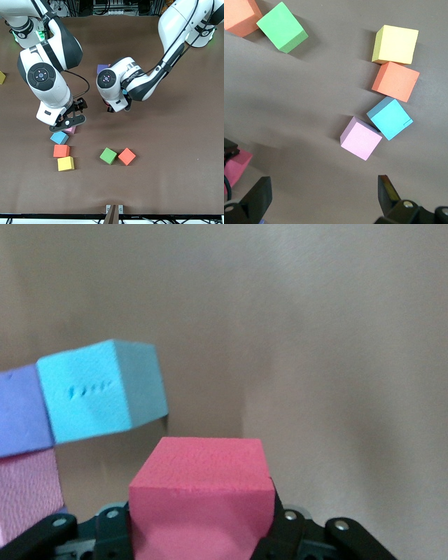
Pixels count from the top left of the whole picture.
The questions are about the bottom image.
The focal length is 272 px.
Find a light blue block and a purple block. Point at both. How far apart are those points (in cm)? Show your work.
Light blue block: at (101, 389), depth ≈ 17.4 cm
Purple block: at (20, 410), depth ≈ 18.9 cm
Gap across the image ≈ 6.6 cm
Depth gap = 18.9 - 17.4 = 1.5 cm
Distance = √(gap across the image² + depth gap²) = √(6.6² + 1.5²) = 6.8 cm
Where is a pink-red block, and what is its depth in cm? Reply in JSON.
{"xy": [199, 479], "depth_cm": 11.3}
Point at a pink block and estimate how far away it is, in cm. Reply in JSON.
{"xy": [27, 494], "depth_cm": 22.5}
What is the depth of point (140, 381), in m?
0.194
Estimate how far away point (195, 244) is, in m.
0.213
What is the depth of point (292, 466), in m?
0.217
